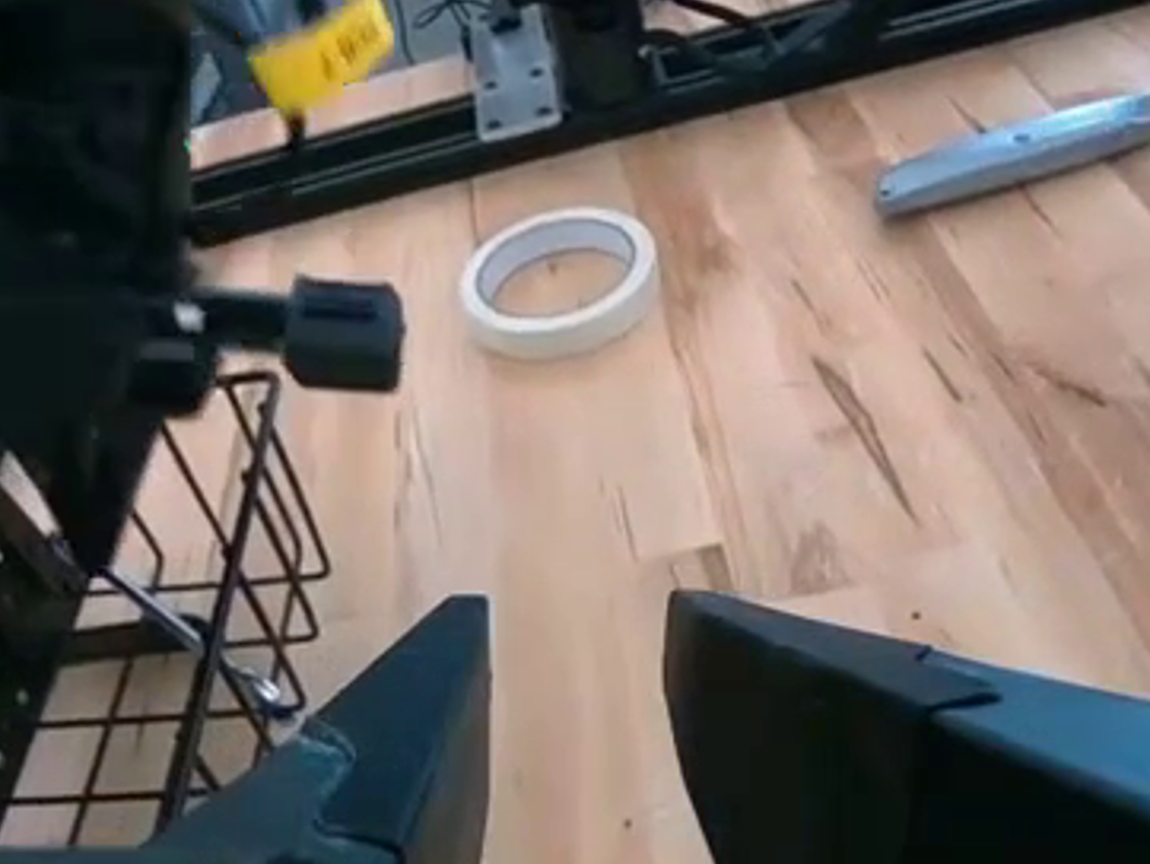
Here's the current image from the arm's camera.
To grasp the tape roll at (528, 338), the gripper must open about 10.1 centimeters.
